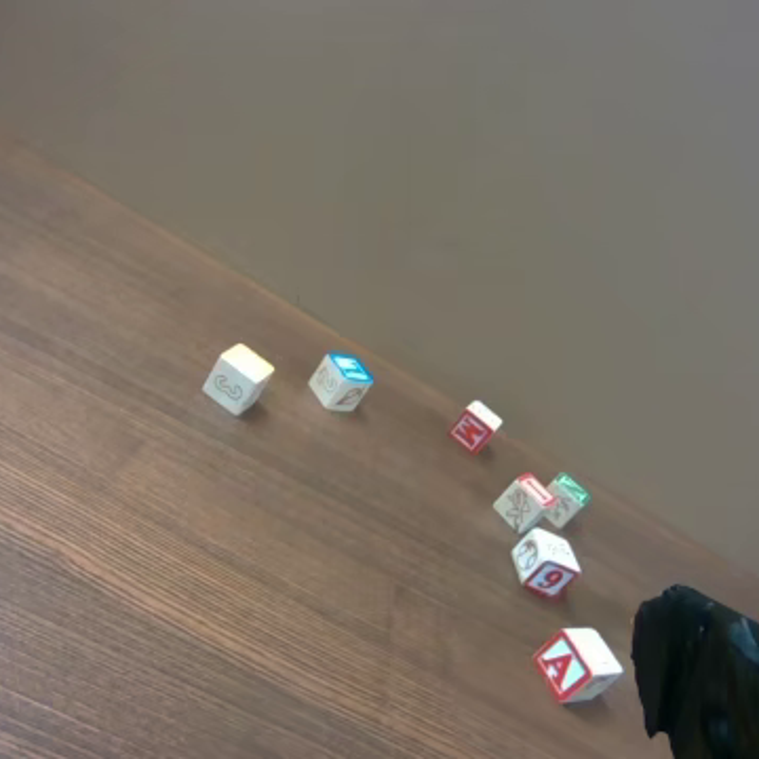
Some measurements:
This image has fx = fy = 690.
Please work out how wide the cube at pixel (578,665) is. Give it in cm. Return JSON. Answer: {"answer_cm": 4.0}
